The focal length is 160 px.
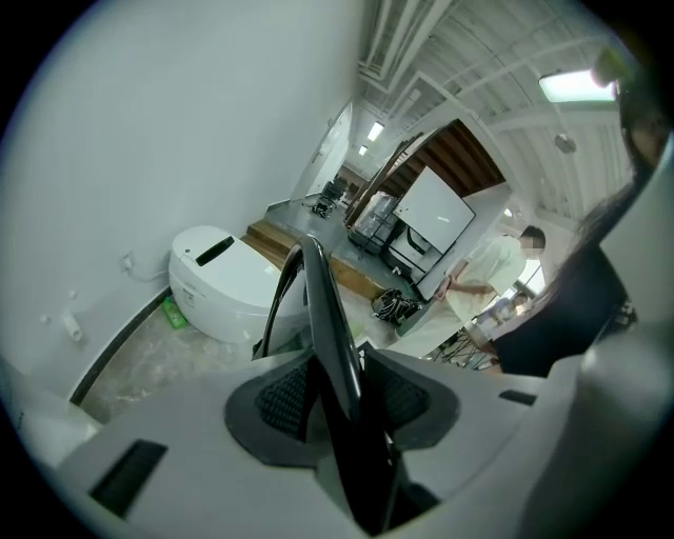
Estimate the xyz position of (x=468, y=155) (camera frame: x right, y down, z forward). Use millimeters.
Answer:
(1965, -1798, 1720)

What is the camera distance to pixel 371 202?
290.4 centimetres

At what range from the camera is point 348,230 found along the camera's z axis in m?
3.518

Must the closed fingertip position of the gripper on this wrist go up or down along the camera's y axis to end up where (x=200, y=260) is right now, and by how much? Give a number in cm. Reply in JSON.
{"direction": "up", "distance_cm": 10.3}

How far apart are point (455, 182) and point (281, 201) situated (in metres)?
3.077

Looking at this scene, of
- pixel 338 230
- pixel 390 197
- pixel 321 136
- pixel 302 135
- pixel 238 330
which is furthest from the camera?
pixel 338 230

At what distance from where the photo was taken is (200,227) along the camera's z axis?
696 mm

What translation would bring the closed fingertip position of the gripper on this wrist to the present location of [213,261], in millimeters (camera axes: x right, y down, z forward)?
(-604, -101, 521)

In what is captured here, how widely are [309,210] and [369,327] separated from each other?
2548mm

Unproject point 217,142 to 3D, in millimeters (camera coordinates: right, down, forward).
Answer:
(-654, -690, 579)

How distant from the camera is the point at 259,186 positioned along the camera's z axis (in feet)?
4.427

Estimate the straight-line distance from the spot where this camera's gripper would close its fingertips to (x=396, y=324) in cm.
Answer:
222.9

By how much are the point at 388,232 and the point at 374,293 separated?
4.269 feet

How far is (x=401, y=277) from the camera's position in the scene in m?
2.937

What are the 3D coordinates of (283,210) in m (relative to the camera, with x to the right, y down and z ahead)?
(-0.904, -0.990, 2.372)

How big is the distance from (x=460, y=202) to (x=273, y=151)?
2737 mm

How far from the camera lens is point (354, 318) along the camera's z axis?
5.840 feet

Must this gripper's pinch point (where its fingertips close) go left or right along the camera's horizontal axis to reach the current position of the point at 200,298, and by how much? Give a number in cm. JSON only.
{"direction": "left", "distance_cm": 63.8}

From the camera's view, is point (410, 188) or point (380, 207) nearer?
point (410, 188)

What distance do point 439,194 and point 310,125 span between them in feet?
6.784

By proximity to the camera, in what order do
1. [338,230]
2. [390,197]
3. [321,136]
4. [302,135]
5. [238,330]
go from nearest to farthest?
[238,330] < [302,135] < [321,136] < [390,197] < [338,230]

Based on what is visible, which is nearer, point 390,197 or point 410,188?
point 410,188

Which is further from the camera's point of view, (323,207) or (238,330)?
(323,207)

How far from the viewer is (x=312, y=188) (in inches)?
150.09

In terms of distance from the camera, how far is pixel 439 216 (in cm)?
225.0

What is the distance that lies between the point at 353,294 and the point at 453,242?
6.506 ft

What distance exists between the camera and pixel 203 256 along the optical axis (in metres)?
0.589
